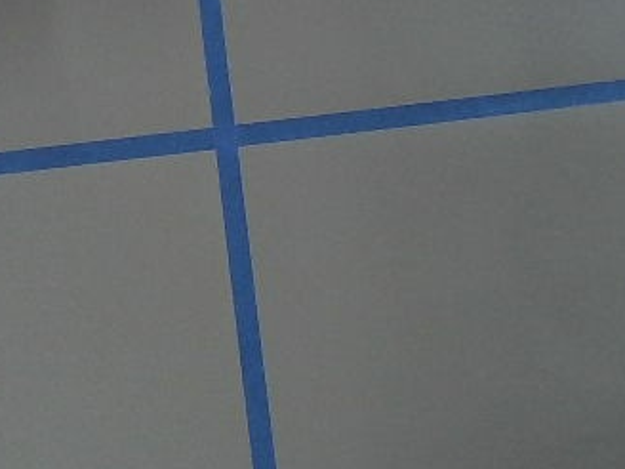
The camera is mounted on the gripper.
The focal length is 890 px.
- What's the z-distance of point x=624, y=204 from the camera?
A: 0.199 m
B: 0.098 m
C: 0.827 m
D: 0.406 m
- D
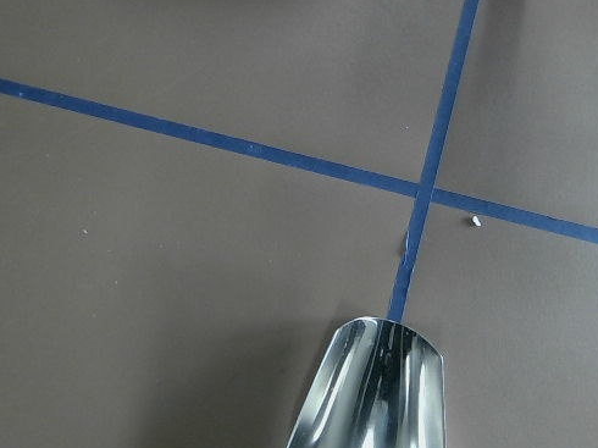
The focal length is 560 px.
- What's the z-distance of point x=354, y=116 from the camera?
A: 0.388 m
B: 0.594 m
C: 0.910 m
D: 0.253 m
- A
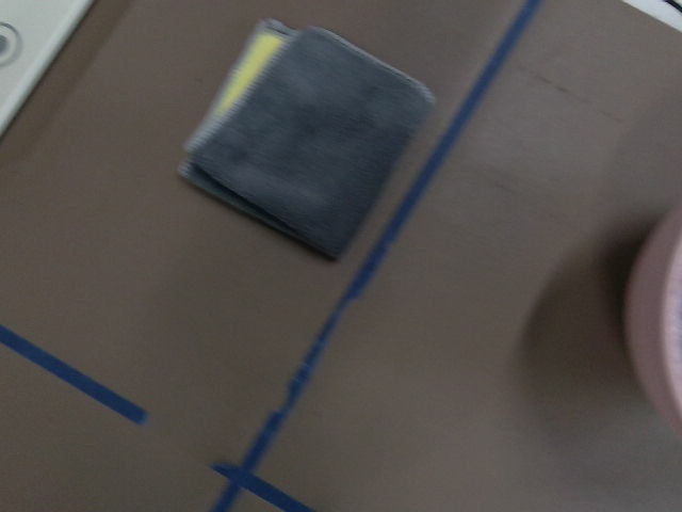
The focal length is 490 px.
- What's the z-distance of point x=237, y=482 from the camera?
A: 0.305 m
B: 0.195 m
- A
